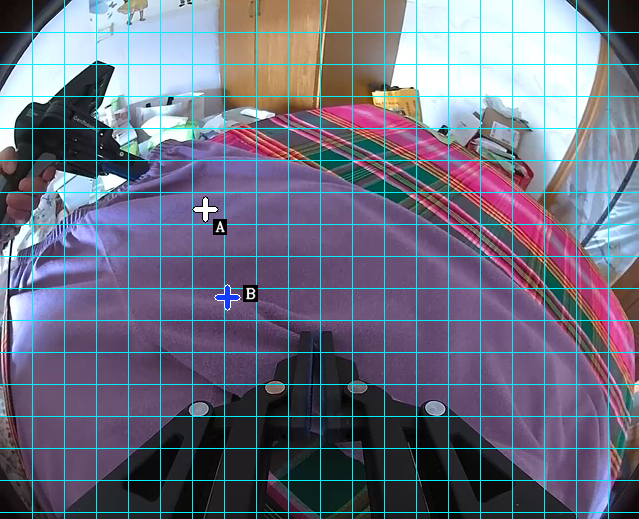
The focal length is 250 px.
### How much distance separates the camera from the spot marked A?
Estimated at 17.2 cm.

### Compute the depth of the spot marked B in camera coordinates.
The camera is 13.3 cm from the spot marked B.

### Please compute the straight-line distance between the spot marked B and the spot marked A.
Looks like 8.2 cm.

